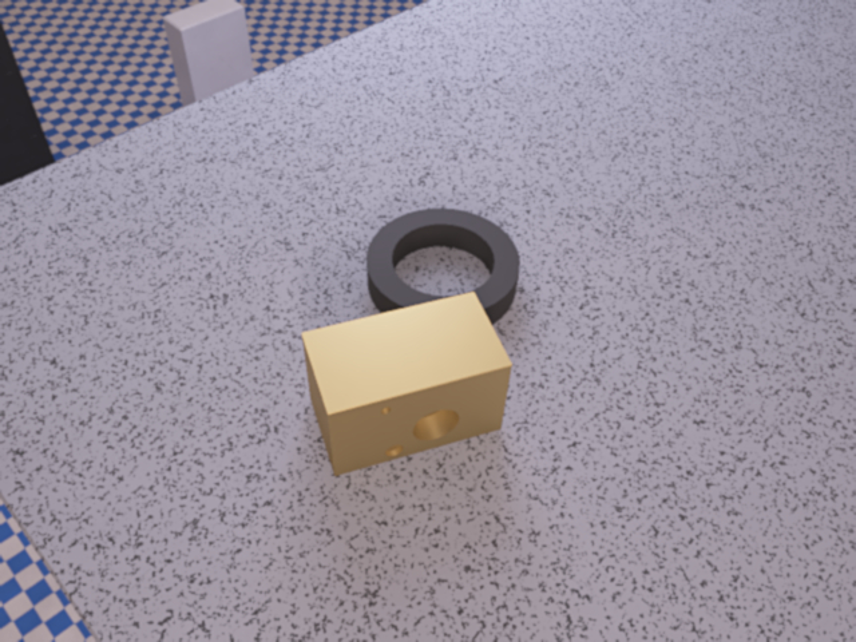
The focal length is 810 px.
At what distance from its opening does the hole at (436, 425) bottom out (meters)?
0.017m
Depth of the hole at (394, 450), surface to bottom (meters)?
0.004m
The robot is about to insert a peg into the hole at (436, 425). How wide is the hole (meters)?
0.030m
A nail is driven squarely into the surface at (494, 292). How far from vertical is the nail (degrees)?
1°
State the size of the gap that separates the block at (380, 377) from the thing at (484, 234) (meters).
0.020m
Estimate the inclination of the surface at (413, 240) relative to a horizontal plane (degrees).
90°
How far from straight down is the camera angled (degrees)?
42°
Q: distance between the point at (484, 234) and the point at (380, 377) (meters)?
0.191m
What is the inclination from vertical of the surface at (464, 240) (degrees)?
0°
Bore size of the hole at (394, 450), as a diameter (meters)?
0.012m
